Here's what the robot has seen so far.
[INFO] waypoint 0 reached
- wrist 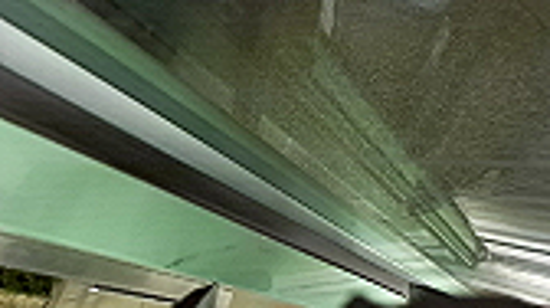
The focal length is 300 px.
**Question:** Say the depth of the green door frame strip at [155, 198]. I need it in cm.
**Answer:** 11.8 cm or so.

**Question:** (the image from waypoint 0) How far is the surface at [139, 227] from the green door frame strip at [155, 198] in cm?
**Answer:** Close to 1.7 cm.

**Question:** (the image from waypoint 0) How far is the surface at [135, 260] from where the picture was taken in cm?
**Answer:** 13.0 cm.

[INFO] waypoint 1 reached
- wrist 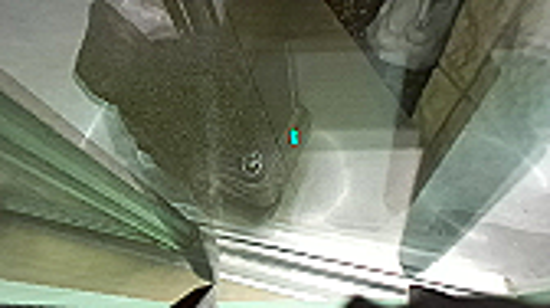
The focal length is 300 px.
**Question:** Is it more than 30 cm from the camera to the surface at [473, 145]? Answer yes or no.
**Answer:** no

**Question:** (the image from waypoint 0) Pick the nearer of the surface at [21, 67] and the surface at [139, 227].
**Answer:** I'd say the surface at [21, 67].

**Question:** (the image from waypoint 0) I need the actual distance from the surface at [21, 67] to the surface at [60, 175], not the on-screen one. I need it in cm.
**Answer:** Looks like 3.5 cm.

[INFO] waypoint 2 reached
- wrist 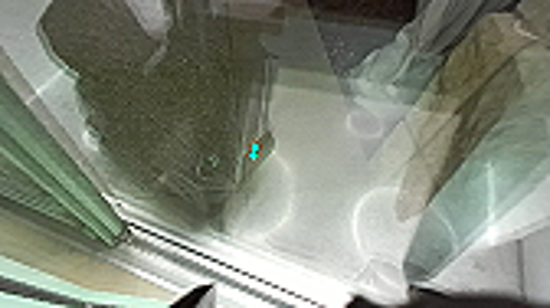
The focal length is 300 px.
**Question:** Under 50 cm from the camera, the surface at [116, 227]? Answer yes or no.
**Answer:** no

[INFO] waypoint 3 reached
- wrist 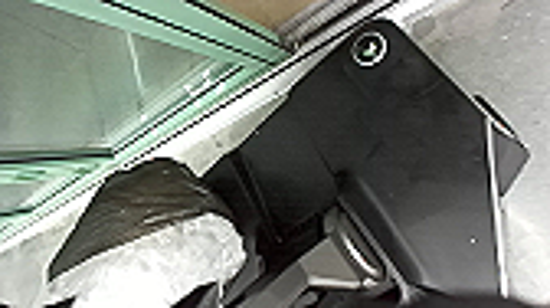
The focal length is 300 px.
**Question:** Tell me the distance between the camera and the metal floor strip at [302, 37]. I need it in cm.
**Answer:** Around 77.3 cm.

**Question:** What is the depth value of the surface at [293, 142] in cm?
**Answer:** I'd say 60.7 cm.

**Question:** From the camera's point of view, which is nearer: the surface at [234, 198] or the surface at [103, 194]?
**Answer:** It looks like the surface at [103, 194] is nearer.

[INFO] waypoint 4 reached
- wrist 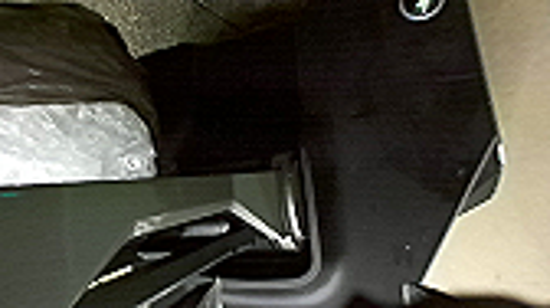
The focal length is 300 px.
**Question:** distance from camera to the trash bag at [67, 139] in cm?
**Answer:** 27.7 cm or so.

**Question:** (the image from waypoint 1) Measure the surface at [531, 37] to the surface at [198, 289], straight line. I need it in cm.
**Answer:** 15.7 cm or so.

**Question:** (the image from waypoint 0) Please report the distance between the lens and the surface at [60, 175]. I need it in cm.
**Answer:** Estimated at 9.8 cm.

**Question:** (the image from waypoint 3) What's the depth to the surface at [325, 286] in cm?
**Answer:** Approximately 39.9 cm.

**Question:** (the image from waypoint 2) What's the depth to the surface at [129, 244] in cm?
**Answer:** I'd estimate 130.4 cm.

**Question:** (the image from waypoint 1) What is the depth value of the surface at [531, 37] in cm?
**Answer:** 11.2 cm or so.

